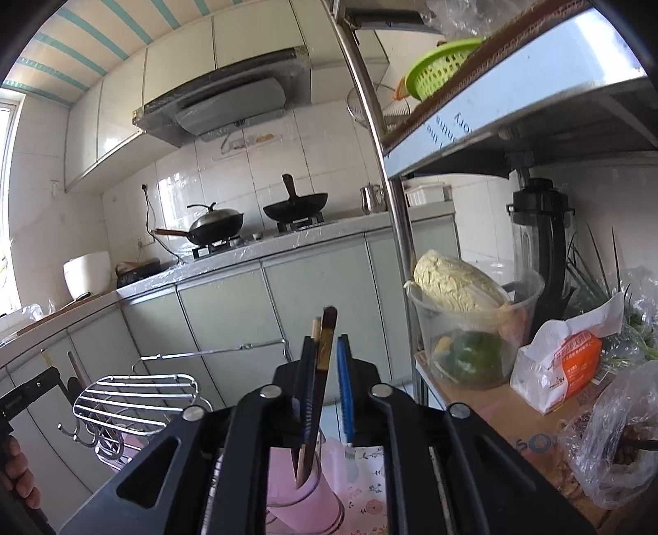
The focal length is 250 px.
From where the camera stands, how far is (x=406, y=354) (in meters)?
1.029

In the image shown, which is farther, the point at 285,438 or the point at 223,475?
the point at 285,438

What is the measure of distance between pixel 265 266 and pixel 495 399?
83.2 cm

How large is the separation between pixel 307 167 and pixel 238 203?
0.462 metres

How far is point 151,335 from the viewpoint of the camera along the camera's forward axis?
0.968 meters

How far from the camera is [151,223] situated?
1.397m

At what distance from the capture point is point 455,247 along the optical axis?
0.935 m

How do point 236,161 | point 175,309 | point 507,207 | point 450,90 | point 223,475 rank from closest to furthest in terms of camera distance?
1. point 223,475
2. point 450,90
3. point 507,207
4. point 175,309
5. point 236,161

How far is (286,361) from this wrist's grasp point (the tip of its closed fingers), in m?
0.943

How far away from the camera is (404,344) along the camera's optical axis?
3.340ft

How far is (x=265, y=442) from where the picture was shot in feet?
0.190

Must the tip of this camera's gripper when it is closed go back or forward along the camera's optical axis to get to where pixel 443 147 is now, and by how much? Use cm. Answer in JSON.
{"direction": "forward", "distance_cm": 8.8}

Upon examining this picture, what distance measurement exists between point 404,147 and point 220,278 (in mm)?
830

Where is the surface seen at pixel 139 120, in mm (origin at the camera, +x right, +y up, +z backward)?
(-916, 776, -799)

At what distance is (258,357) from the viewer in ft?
3.289

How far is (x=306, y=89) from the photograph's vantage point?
111.2 centimetres

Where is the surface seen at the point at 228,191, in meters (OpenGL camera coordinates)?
(-0.593, 0.534, -1.392)

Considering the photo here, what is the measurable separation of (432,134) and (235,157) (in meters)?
1.436

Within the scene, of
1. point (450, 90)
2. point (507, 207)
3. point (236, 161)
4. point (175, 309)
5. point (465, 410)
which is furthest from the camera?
point (236, 161)

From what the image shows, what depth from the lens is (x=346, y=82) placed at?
3.555ft

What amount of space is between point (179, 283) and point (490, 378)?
1.064m

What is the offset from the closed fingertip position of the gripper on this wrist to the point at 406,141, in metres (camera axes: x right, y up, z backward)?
(0.107, 0.224, -0.169)

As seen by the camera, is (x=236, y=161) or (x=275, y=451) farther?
(x=236, y=161)

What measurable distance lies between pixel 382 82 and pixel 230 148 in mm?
983

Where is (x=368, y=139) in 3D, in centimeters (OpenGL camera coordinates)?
(25.2, 84.6, -135.4)

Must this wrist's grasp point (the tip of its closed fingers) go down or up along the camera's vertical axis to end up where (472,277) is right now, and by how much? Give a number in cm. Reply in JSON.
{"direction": "up", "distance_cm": 3.9}

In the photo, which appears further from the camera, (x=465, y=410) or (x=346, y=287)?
(x=346, y=287)
